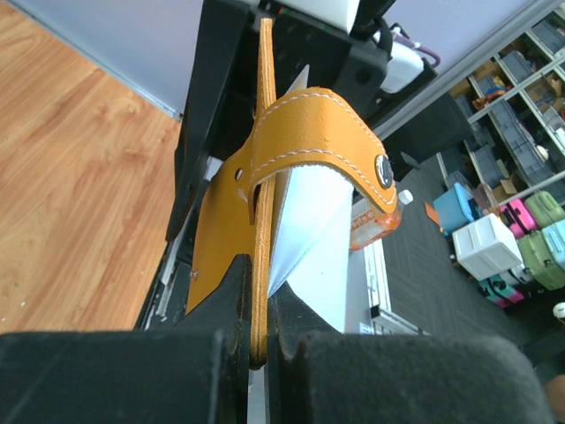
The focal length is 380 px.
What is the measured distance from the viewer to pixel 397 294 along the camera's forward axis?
110.15 inches

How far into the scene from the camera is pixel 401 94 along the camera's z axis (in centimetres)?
52.8

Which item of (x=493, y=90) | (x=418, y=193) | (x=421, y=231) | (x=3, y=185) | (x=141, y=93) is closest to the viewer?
(x=3, y=185)

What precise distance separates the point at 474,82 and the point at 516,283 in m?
3.11

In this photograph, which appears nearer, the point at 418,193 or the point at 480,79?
the point at 418,193

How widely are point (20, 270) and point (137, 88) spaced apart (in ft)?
1.55

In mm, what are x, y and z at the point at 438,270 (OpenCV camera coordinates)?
(1407, 534, 3519)

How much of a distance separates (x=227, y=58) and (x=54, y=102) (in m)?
0.57

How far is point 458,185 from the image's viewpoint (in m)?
4.31

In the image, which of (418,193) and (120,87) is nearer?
(120,87)

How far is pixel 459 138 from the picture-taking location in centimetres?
248.0

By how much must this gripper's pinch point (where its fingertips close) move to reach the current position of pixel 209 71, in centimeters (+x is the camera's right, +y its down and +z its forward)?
(-2.7, -8.8, 3.6)

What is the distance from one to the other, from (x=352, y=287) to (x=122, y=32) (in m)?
0.76

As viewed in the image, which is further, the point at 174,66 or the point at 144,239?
the point at 174,66

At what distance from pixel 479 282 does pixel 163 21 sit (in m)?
4.07

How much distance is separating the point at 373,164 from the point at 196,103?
10.9cm

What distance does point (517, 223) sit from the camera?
4045 mm

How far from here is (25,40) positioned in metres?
0.64

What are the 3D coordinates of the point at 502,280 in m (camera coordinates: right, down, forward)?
(2.177, 0.679, 3.862)

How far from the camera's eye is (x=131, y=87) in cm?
77.6

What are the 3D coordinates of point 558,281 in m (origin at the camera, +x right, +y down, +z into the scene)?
(2.579, 0.651, 3.669)

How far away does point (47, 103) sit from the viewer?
1.986ft

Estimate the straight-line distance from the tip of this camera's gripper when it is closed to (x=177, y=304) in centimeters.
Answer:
47.4

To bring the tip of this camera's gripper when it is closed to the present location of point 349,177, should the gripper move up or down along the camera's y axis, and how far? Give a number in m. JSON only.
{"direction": "up", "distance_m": 0.029}

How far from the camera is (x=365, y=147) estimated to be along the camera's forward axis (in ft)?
0.36

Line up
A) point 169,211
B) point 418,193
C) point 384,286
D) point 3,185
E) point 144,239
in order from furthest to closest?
1. point 418,193
2. point 384,286
3. point 169,211
4. point 144,239
5. point 3,185

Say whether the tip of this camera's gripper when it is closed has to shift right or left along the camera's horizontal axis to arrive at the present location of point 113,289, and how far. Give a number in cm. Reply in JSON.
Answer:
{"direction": "left", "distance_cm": 23.0}
